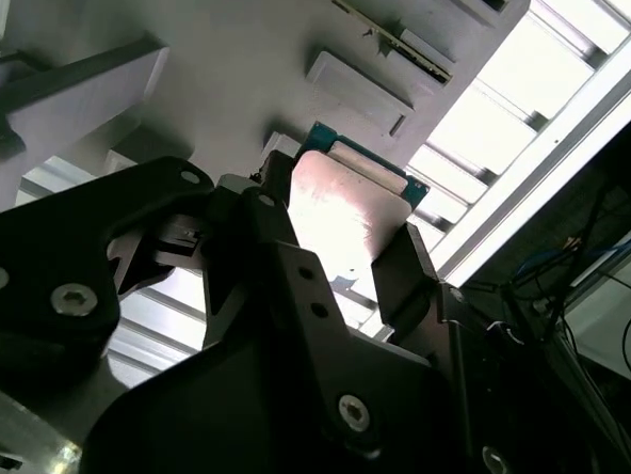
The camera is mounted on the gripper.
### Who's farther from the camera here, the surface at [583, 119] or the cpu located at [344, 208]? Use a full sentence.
Seen from the camera, of the surface at [583, 119] and the cpu located at [344, 208] the further one is the surface at [583, 119].

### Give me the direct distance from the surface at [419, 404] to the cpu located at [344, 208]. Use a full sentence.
The estimated distance from the cpu located at [344, 208] to the surface at [419, 404] is 7.9 cm.

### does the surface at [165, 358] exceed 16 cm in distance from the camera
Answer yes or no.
Yes

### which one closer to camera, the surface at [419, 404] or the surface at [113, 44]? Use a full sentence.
From the camera's viewpoint, the closer of the surface at [419, 404] and the surface at [113, 44] is the surface at [419, 404].

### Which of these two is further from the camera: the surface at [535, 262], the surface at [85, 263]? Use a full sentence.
Ranking the surface at [535, 262] and the surface at [85, 263] by depth, the farther comes out as the surface at [535, 262].

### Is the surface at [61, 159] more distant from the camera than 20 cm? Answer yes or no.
Yes

